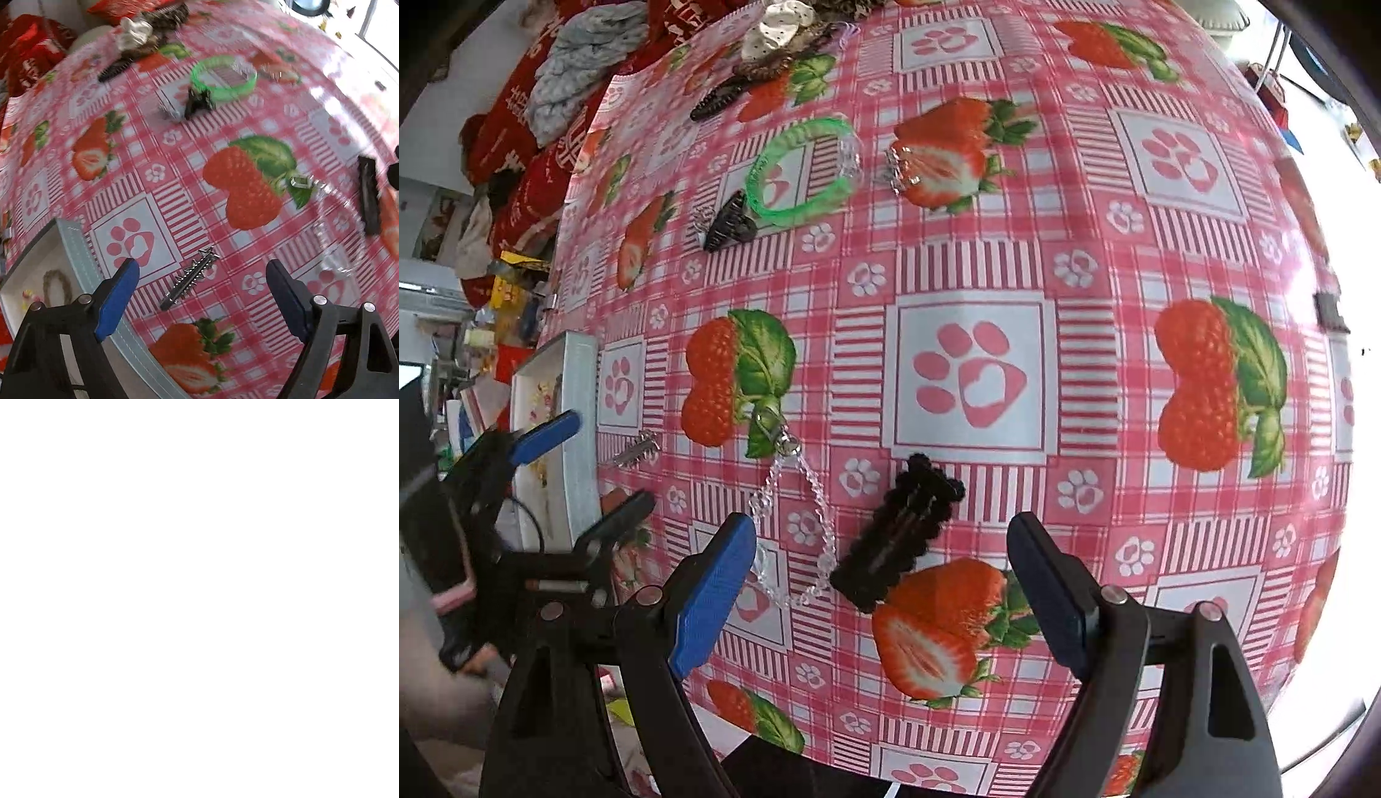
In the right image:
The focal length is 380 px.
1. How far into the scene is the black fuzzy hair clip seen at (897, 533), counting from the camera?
15.9 cm
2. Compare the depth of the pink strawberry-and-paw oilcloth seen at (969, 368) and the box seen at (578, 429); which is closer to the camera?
The pink strawberry-and-paw oilcloth
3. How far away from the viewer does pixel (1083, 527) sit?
13.7 cm
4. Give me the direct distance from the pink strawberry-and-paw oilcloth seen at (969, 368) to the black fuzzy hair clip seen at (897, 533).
7.7 cm
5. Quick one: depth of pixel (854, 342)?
17.6 cm
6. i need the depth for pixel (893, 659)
16.3 cm
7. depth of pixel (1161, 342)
12.6 cm
